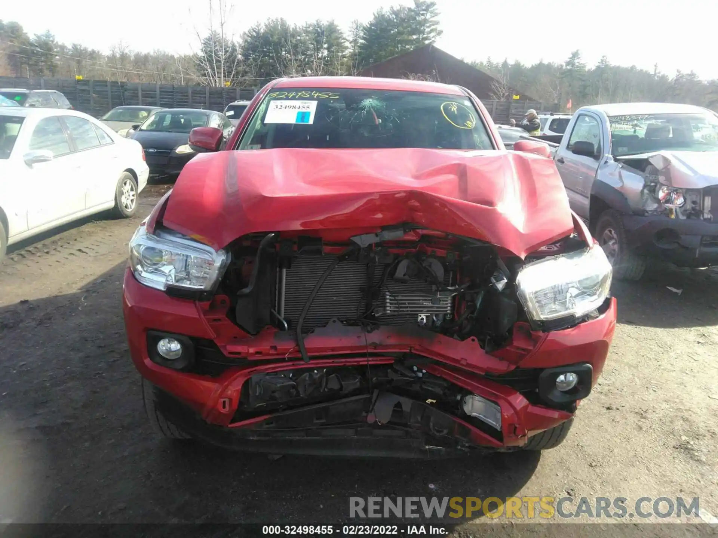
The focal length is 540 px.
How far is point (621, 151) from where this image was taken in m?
6.11

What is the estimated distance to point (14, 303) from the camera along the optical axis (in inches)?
184

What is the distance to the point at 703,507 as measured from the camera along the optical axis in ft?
8.41

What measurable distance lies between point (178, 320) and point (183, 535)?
0.91 m

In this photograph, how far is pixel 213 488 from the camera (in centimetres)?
257

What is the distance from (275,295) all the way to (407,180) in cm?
77

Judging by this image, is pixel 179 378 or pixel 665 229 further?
pixel 665 229

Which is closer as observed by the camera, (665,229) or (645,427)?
(645,427)

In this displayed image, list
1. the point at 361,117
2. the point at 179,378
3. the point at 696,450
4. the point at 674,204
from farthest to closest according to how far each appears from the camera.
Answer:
1. the point at 674,204
2. the point at 361,117
3. the point at 696,450
4. the point at 179,378

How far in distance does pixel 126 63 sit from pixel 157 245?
54.8 meters

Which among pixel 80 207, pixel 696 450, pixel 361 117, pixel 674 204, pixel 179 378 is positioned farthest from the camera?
pixel 80 207

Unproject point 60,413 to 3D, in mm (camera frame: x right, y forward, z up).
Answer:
(-1717, 3104, -833)

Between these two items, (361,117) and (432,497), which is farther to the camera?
(361,117)

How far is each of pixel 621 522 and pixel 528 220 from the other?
1.45 metres

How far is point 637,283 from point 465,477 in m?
4.03

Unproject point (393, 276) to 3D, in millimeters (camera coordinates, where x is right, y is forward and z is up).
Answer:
(155, 2389, -34)

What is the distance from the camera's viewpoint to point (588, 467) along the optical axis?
2.82 m

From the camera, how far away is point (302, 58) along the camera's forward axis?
42.6 m

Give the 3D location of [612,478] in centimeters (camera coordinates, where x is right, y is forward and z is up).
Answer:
(129, 274, -107)

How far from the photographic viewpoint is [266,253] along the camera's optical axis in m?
2.28

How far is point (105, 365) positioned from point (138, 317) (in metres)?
1.71

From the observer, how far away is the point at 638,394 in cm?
362

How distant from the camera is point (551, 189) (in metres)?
2.54
